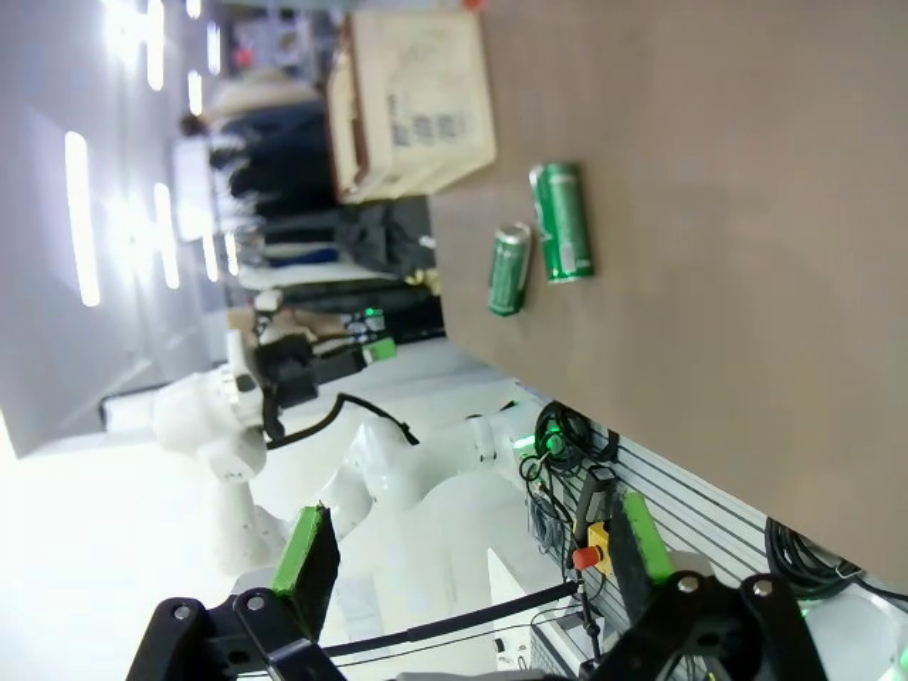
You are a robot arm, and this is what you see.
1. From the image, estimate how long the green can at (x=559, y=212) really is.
It comes to about 127 mm.
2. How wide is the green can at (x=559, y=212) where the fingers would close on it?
51 mm wide.
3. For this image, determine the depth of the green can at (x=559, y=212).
Around 524 mm.
